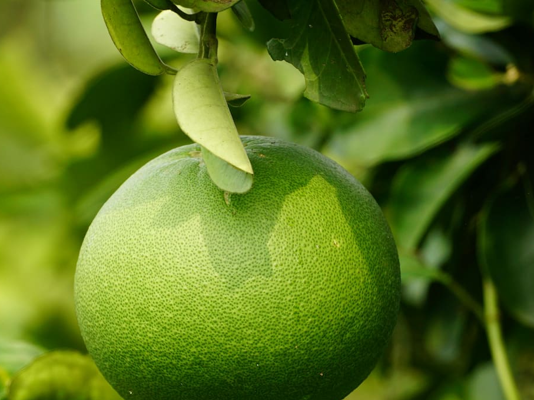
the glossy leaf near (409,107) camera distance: 29.4 in
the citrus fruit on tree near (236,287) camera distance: 20.4 in
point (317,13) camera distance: 21.6 in
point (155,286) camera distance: 20.6 in
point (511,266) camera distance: 29.3 in
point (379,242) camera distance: 21.5 in
